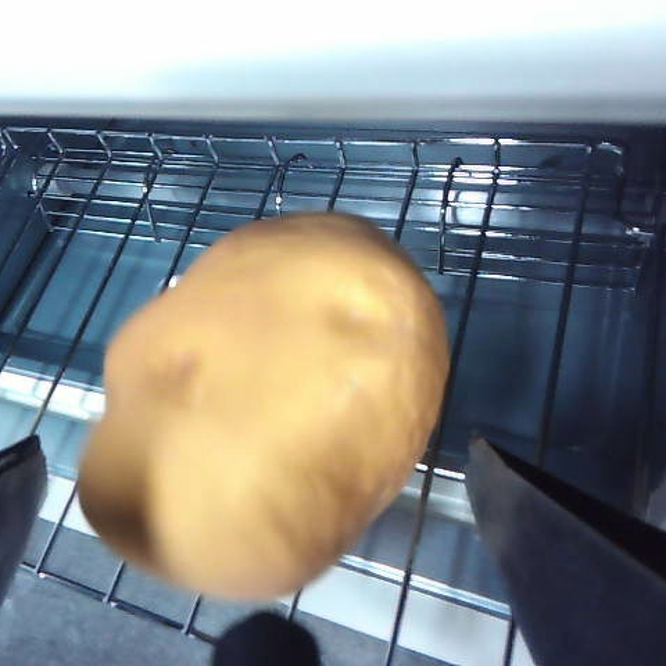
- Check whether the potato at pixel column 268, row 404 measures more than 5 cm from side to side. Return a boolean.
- True
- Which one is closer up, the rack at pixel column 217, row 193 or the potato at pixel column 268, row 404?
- The potato.
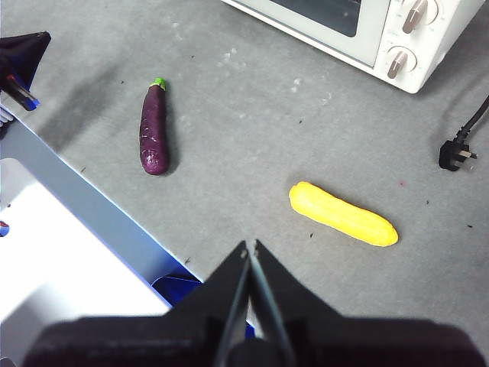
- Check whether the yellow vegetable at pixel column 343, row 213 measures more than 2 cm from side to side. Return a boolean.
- True
